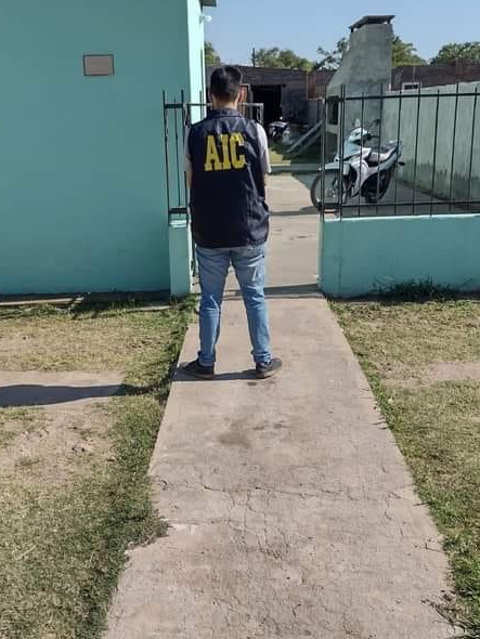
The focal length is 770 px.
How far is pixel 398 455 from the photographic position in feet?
12.2

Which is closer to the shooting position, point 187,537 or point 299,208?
point 187,537

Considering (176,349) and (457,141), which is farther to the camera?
(457,141)

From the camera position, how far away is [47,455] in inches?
152

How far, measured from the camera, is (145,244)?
7.02 meters

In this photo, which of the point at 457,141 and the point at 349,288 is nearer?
the point at 349,288

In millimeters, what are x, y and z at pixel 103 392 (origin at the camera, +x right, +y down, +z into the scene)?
(-843, 452, 4711)

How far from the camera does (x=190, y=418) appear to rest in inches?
164

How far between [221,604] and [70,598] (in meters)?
0.54

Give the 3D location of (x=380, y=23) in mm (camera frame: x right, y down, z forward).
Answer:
(3443, -7254, 18946)

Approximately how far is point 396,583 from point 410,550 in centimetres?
22

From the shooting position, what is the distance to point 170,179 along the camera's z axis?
6.86 meters

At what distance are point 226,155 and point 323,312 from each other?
2142 mm

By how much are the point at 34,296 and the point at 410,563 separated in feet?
16.6

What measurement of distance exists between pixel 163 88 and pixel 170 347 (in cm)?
245

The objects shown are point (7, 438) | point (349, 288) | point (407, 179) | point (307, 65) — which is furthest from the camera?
point (307, 65)

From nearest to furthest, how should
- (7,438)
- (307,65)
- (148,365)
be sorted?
(7,438) → (148,365) → (307,65)

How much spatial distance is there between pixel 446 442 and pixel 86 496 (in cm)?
181

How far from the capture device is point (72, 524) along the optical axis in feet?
10.4

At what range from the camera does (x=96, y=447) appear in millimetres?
3937

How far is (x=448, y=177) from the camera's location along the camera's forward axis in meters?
13.3

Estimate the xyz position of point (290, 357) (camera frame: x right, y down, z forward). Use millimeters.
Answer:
(336, 255, 5082)

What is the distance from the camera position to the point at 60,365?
524 cm
